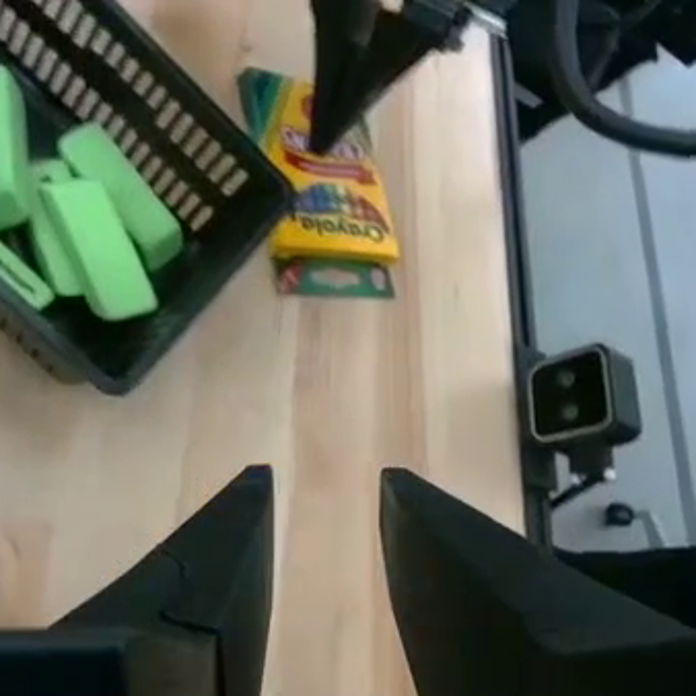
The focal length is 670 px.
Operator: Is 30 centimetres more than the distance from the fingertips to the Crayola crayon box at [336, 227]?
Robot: Yes.
